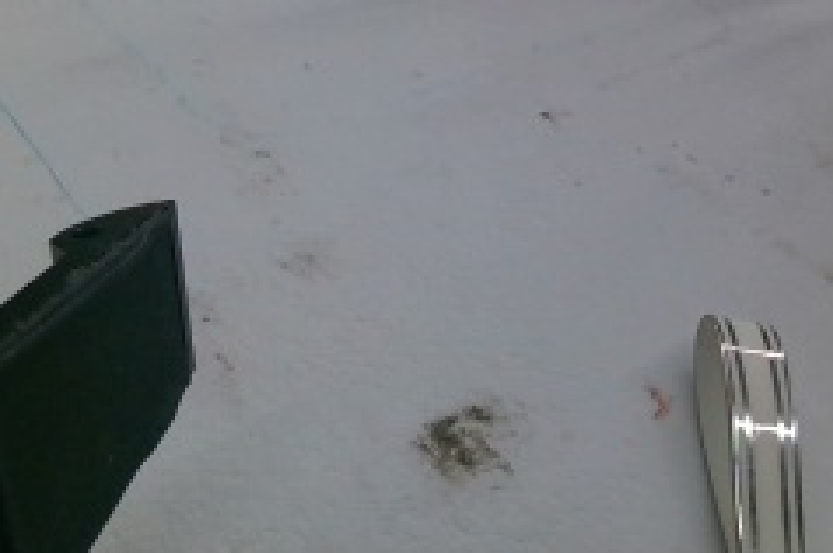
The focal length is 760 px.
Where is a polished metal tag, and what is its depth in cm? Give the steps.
Location: (747, 477)
Endpoints: (710, 471), (800, 460)
Apparent span = sqrt((800 - 710)^2 + (471 - 460)^2) = 91 px
Actual span: about 2.1 cm
Depth = focal length * actual span / apparent span = 760 * 2.1 / 91 = 17.5 cm
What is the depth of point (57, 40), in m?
0.303
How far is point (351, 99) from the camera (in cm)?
29.9
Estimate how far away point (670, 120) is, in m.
0.322
